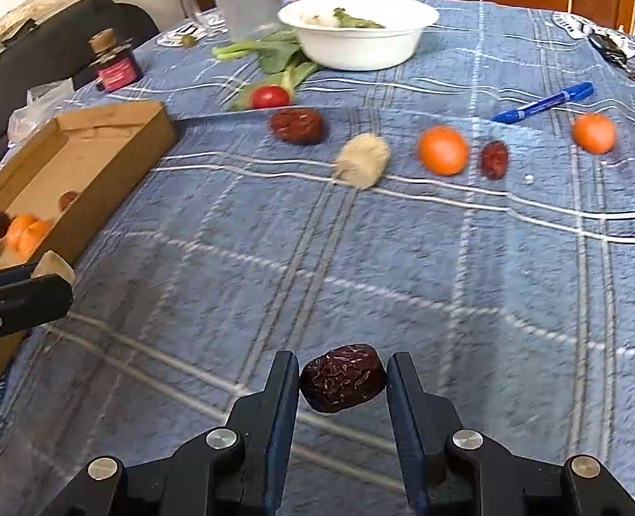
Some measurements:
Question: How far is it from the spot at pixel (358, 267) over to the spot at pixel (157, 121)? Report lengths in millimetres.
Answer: It comes to 218 mm.

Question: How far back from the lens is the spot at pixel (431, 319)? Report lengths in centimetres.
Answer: Its depth is about 17.8 cm.

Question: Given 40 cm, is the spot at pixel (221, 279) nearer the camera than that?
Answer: Yes.

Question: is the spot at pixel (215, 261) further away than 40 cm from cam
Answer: No.

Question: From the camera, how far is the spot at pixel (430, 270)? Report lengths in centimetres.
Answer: Roughly 19.5 cm from the viewpoint.

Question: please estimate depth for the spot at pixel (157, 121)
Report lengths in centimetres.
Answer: 30.0 cm from the camera.

